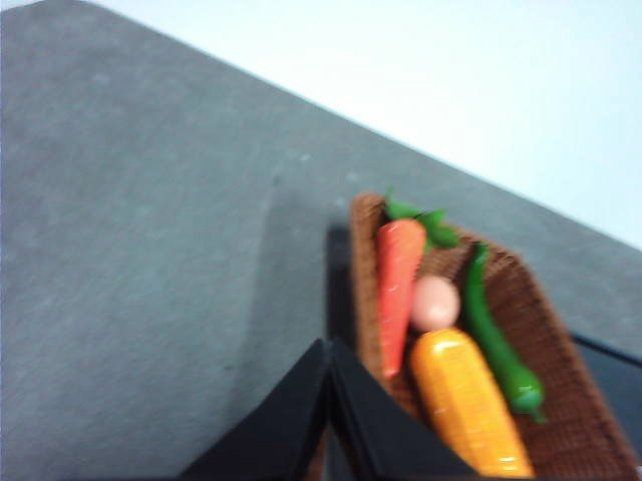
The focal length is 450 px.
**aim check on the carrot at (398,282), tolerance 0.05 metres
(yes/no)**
No

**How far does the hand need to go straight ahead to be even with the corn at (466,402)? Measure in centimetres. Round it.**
13 centimetres more.

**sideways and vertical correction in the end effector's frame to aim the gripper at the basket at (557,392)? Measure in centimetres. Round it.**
The alignment correction needed for the basket at (557,392) in the tool frame is 17 centimetres right and 16 centimetres down.

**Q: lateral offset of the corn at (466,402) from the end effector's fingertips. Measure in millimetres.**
86 millimetres right to line up with the corn at (466,402).

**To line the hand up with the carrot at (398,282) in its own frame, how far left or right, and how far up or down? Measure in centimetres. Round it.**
Aligning the claw with the carrot at (398,282) in the tool frame takes 5 centimetres right and 9 centimetres down.

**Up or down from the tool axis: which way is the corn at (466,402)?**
To aim directly at the corn at (466,402), the end effector must shift, in its own frame, down.

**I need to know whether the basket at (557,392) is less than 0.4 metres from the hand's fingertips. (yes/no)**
Yes

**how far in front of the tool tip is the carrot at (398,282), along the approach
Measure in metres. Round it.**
Around 0.22 metres forward.

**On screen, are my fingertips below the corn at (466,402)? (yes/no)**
No.

